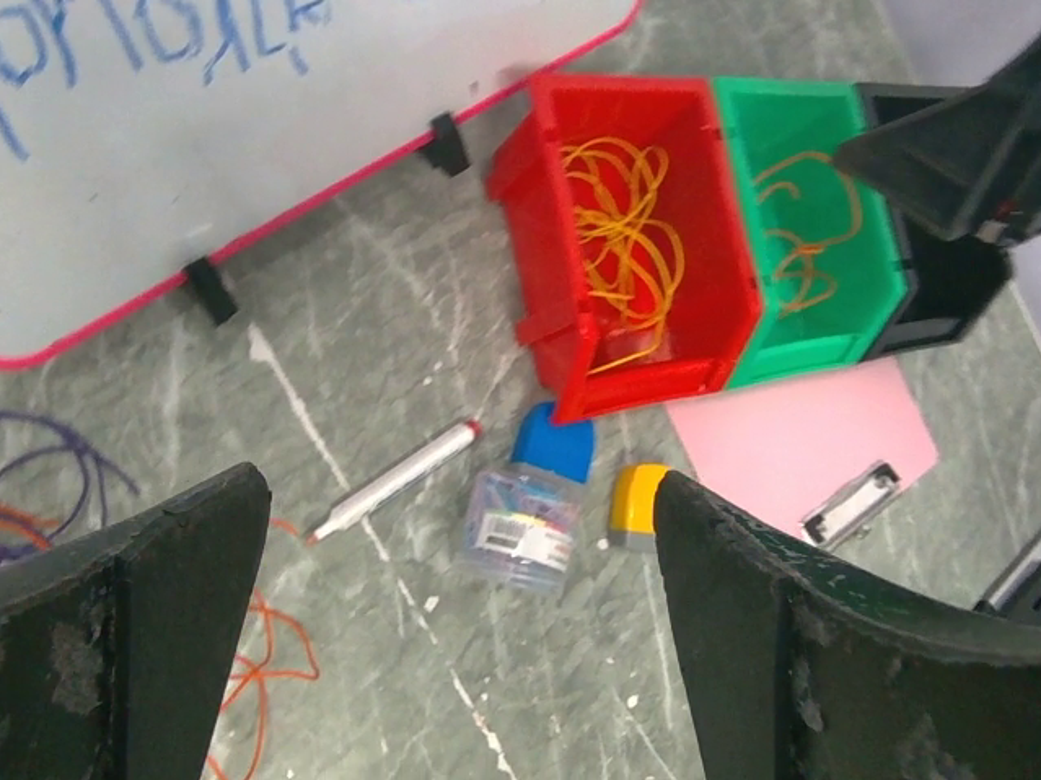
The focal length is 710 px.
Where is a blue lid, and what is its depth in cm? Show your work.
Position in the image: (553, 446)
Edge pixels: (520, 427), (592, 451)
Size in the image = √((592 − 520)² + (451 − 427)²) = 76 px
Real size ≈ 4.5 cm
Distance = focal length × real size ÷ size in the image = 710 × 4.5 ÷ 76 = 42.0 cm
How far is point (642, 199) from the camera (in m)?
0.45
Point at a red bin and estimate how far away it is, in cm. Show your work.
Position in the image: (654, 113)
Edge pixels: (588, 76), (656, 401)
Size in the image = √((656 − 588)² + (401 − 76)²) = 332 px
Real size ≈ 18.3 cm
Distance = focal length × real size ÷ size in the image = 710 × 18.3 ÷ 332 = 39.1 cm
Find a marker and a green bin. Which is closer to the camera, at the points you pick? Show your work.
Marker: pixel (456, 438), depth ≈ 38.8 cm
Green bin: pixel (789, 118), depth ≈ 46.2 cm
Compare the depths: 38.8 < 46.2
Closer to the camera: marker
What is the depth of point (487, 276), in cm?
42.2
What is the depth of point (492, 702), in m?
0.39
